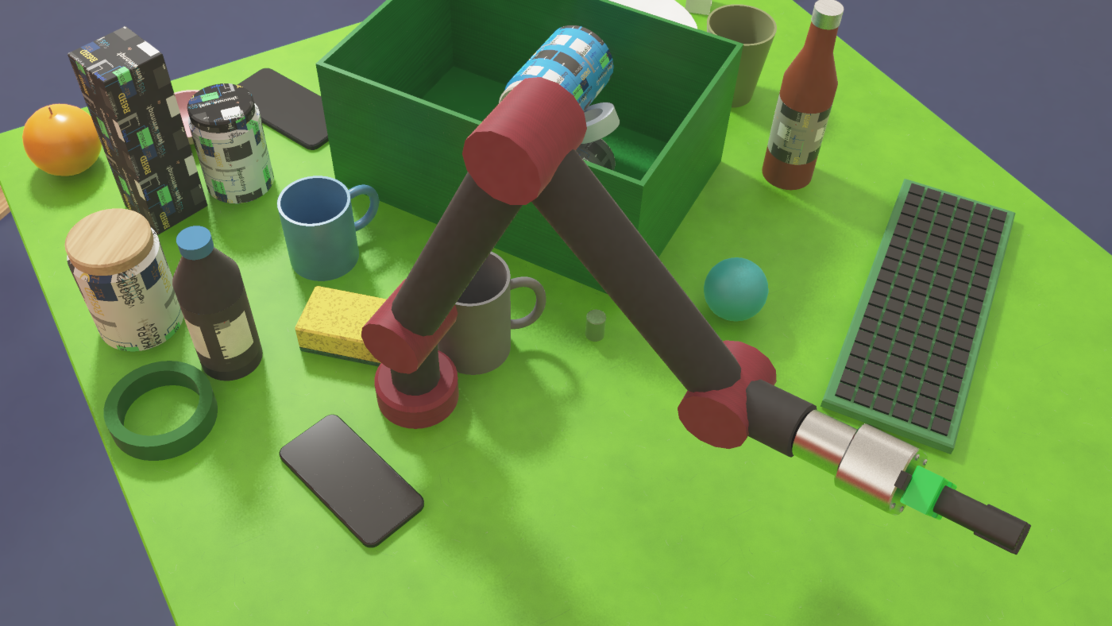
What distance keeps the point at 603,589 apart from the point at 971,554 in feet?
1.104

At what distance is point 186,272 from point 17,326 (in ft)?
4.866

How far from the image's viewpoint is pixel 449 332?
105.5 centimetres

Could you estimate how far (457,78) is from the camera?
1401 mm

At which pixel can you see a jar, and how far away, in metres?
[230, 143], 1.173 metres

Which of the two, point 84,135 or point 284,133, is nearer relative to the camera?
point 84,135

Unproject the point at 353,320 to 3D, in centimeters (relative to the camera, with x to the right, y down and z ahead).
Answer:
(-20.3, 0.8, 109.1)

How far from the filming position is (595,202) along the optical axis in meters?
0.765

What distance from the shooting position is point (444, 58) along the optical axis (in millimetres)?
1387

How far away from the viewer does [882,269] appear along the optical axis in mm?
1185

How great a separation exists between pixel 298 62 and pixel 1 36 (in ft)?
6.200

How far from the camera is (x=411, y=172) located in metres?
1.192

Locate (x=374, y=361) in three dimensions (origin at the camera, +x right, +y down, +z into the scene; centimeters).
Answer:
(-18.3, 4.9, 109.7)

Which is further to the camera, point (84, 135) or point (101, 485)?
point (101, 485)

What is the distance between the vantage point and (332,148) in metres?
1.231

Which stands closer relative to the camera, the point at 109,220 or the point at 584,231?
the point at 584,231

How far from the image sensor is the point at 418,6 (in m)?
1.280

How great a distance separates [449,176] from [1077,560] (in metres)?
0.716
